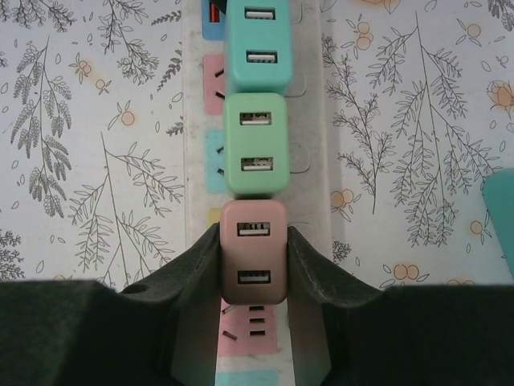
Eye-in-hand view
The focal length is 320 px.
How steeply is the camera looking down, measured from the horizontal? Around 86°
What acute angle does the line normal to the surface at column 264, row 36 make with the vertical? Around 2°
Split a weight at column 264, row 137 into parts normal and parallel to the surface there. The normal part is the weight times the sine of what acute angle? Around 89°
